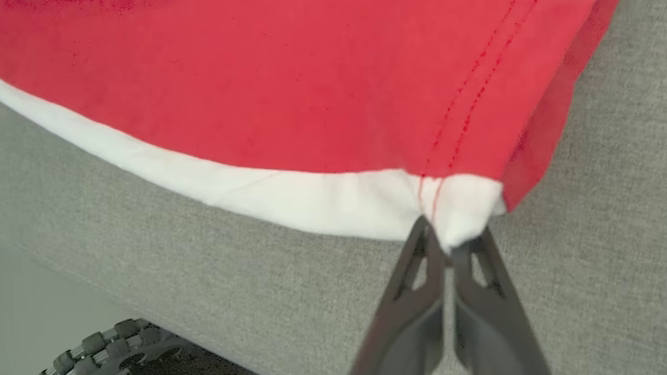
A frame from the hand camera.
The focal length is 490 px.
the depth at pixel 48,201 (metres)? 0.323 metres
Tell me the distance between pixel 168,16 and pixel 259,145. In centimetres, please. 8.2 centimetres
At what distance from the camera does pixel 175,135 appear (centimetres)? 20.2 centimetres
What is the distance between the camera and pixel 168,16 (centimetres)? 23.0 centimetres
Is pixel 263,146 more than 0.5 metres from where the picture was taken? No
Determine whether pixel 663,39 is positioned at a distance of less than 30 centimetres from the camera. Yes
